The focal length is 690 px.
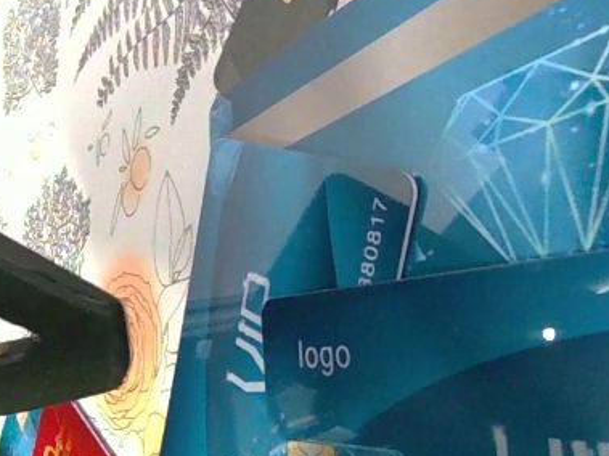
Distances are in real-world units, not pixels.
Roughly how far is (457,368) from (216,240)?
6.2 cm

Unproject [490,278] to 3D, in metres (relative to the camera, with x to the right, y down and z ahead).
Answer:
(0.021, 0.006, 0.081)

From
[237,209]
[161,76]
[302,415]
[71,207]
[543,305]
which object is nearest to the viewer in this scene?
[543,305]

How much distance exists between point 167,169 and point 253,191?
39 millimetres

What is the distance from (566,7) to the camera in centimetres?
8.1

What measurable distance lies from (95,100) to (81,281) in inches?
3.80

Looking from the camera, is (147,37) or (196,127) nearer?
(196,127)

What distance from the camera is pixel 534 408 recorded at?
0.075 m

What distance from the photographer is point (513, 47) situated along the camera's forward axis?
86 mm

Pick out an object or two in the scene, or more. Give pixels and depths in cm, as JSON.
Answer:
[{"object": "blue VIP card", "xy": [574, 435], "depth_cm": 7.1}]

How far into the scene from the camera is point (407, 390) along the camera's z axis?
0.089 metres

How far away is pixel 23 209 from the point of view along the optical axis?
23.3 centimetres

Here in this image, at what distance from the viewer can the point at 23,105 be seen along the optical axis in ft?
0.807

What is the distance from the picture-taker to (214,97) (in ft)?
0.472

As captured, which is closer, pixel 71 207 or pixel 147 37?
pixel 147 37

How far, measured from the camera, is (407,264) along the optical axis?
0.094m

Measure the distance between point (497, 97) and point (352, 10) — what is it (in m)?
0.035

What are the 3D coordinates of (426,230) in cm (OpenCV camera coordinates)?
(1.6, 0.0, 9.2)
